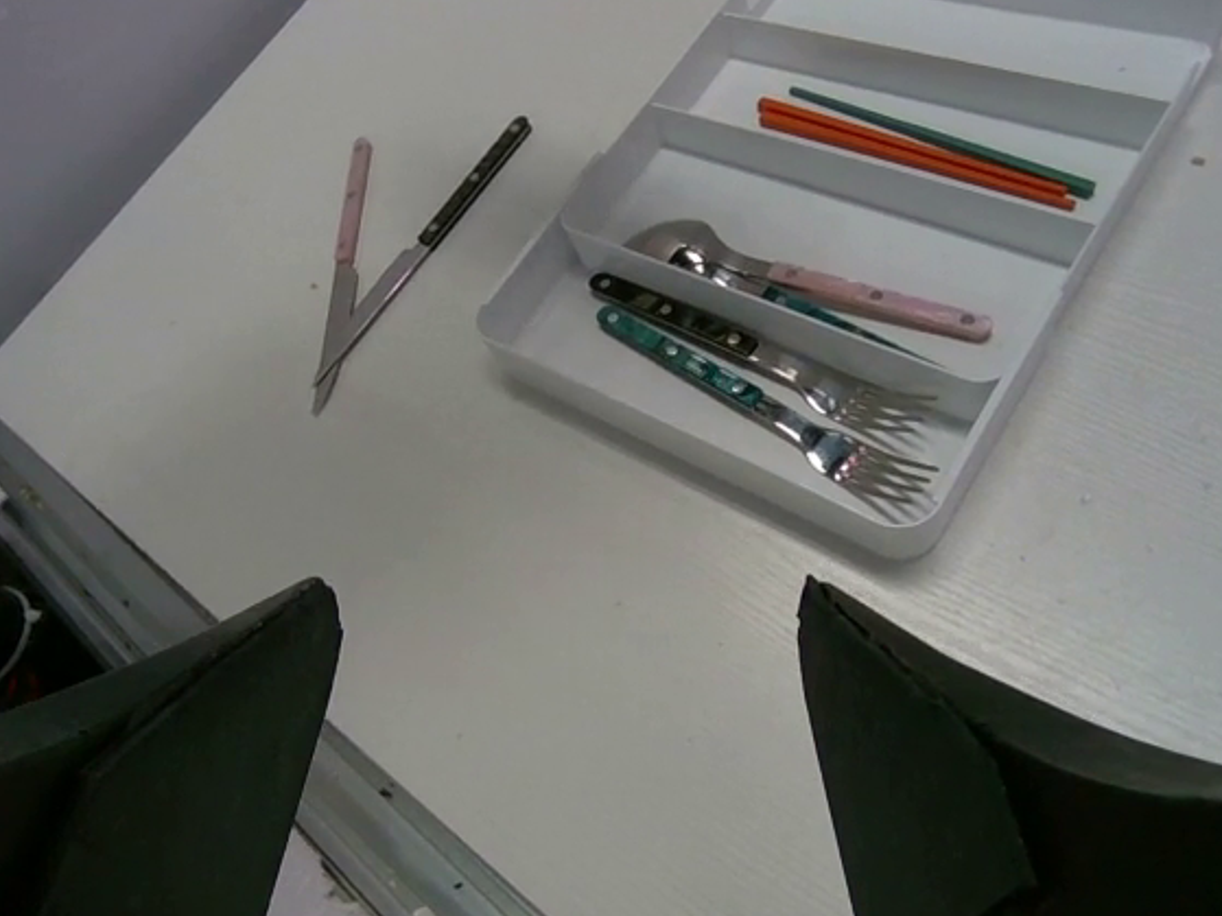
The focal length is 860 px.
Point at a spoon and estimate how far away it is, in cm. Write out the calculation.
Position in the image: (683, 241)
Edge pixels: (643, 229), (978, 342)
Apparent size = √((978 - 643)² + (342 - 229)²) = 354 px
Actual size ≈ 19.9 cm
Depth = focal length · actual size / apparent size = 860 · 19.9 / 354 = 48.3 cm
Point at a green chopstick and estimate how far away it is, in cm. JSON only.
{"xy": [1081, 186], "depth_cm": 43.2}
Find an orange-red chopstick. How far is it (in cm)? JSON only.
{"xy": [774, 121], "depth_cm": 51.3}
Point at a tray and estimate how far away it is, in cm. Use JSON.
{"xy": [1067, 66], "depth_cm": 47.0}
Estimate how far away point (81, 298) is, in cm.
68.1
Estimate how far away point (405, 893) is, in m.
0.405
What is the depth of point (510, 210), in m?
0.564
